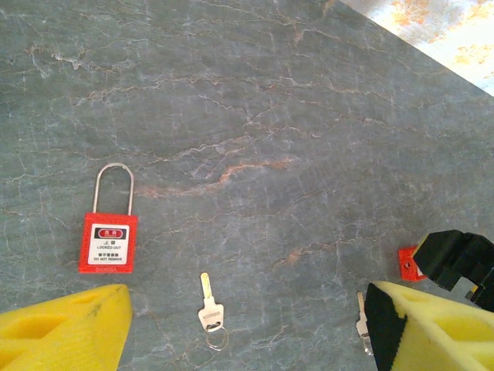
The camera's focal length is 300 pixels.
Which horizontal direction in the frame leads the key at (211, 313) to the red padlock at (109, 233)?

left

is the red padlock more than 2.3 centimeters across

Yes.

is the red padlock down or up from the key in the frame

up

